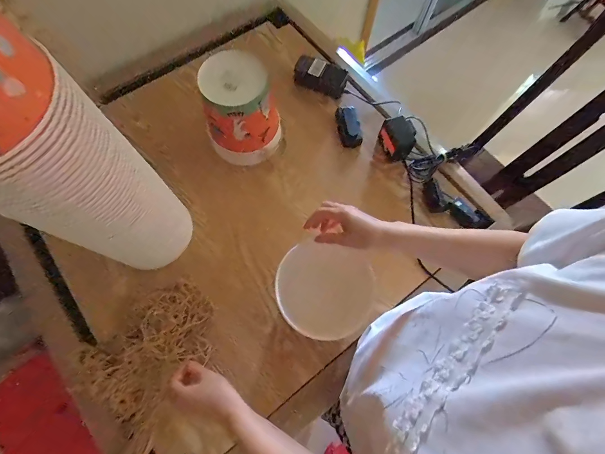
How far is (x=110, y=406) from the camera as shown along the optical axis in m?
0.511

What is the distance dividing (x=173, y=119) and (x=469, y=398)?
809 millimetres

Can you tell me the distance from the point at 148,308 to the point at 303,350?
0.302 metres

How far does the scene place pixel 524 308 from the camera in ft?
0.889

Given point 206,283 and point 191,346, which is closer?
point 191,346

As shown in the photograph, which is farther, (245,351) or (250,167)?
(250,167)

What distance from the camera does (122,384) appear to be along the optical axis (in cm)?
52.2

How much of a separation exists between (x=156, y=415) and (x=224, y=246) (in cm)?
32.2

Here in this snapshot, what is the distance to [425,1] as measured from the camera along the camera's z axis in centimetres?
195.7

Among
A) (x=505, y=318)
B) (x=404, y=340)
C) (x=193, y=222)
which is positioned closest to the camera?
(x=505, y=318)

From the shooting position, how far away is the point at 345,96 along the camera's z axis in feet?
2.492

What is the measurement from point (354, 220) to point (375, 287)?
214 mm

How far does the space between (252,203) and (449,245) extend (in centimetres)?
40.1

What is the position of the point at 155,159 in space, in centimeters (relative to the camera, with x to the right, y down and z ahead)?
(-34.6, -15.9, 71.0)

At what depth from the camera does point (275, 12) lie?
2.653ft

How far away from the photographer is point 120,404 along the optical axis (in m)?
0.517

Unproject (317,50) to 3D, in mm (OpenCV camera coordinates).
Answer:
(40, -485, 830)

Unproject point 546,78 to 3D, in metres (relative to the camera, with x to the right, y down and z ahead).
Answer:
(0.731, -0.445, 0.904)

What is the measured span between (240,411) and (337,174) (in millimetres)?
530

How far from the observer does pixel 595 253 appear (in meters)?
0.269

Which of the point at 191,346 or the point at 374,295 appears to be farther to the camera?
the point at 374,295

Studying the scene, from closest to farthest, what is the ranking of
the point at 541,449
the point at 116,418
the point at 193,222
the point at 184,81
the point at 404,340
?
1. the point at 541,449
2. the point at 404,340
3. the point at 116,418
4. the point at 193,222
5. the point at 184,81

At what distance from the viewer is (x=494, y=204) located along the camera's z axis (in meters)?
0.735
